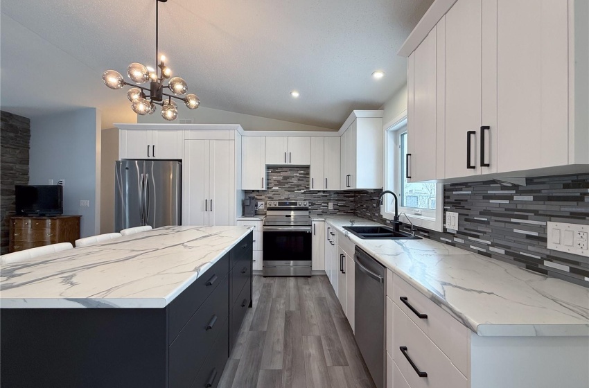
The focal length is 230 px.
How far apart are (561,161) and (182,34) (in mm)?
2826

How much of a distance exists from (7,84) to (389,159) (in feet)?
17.5

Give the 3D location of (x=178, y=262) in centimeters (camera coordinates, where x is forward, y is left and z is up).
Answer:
(116, 58, -34)

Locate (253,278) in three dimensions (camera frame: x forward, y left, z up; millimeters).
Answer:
(3484, 608, -1272)

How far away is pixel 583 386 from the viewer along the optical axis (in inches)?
26.2

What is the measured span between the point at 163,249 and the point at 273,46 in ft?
6.35

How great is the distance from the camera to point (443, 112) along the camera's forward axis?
47.9 inches

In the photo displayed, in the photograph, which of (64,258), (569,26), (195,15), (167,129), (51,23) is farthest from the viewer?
(167,129)

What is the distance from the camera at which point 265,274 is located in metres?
3.53

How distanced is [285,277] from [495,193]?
9.56ft

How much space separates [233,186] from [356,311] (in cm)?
256

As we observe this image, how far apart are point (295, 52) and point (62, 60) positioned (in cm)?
313

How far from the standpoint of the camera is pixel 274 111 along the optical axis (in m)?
3.93

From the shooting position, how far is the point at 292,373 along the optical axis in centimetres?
163

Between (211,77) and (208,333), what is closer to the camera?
(208,333)

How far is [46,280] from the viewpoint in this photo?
88 cm

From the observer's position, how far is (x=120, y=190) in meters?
3.46

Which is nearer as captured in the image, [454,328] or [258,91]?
[454,328]

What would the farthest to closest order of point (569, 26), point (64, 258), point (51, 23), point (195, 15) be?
point (51, 23)
point (195, 15)
point (64, 258)
point (569, 26)

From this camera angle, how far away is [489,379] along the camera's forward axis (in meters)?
0.67

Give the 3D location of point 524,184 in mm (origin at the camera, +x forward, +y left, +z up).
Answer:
(1060, -1050, 43)

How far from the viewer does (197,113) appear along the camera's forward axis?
14.2 feet

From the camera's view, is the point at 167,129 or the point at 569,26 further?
the point at 167,129
